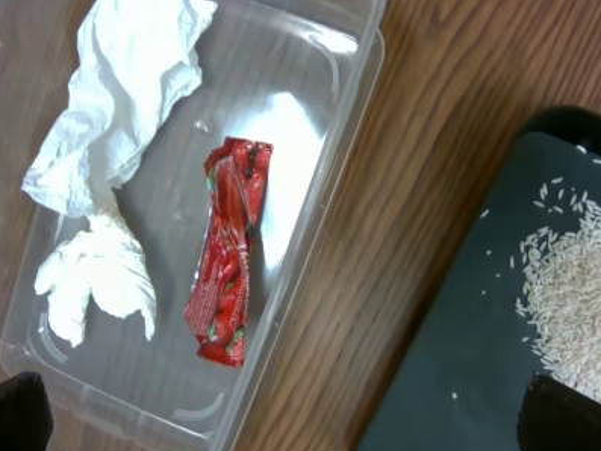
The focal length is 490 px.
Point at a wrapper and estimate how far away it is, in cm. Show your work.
Pixel: (229, 253)
Opposite edges: (211, 360), (240, 139)
Size in the image = √((240 - 211)² + (360 - 139)²) = 223 px
Real size ≈ 13.5 cm
Distance from the camera = focal length × real size / size in the image = 490 × 13.5 / 223 = 29.7 cm
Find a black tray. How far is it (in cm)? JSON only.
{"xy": [485, 345], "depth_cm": 30.9}
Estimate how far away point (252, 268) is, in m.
0.33
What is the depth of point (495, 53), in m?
0.30
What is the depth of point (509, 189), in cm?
29.8
